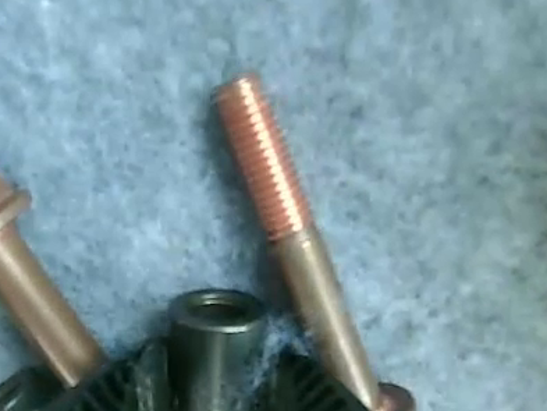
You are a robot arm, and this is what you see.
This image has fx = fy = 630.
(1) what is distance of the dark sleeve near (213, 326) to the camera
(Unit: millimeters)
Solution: It's 104 millimeters away.
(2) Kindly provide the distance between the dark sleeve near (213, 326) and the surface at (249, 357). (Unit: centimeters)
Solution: About 1.0 centimeters apart.
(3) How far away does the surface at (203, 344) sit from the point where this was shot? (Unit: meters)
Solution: Maybe 0.105 meters.
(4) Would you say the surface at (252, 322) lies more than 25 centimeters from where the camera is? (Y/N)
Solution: N
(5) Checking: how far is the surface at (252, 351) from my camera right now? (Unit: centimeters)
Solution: Around 10.9 centimeters.
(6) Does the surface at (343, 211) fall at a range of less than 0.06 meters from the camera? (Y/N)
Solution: N
